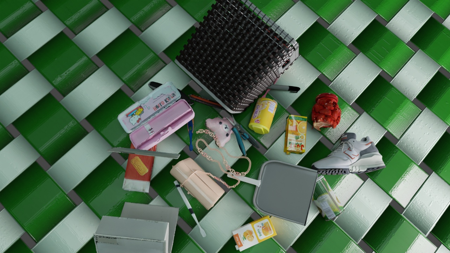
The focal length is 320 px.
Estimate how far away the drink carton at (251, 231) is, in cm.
94.1
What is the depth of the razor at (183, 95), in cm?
102.9
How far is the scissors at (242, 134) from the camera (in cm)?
99.1
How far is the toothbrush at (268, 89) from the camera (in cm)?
107.8
